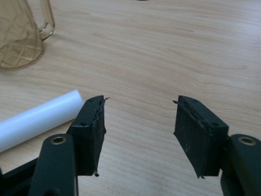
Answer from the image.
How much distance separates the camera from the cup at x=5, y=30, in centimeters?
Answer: 18.6 cm
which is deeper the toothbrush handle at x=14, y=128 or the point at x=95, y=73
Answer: the point at x=95, y=73
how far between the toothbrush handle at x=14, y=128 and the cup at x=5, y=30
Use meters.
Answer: 0.109 m
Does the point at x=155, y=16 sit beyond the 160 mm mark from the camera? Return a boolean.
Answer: true
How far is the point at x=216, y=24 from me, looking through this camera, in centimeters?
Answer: 28.3 cm
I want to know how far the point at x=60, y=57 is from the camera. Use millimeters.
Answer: 237 mm
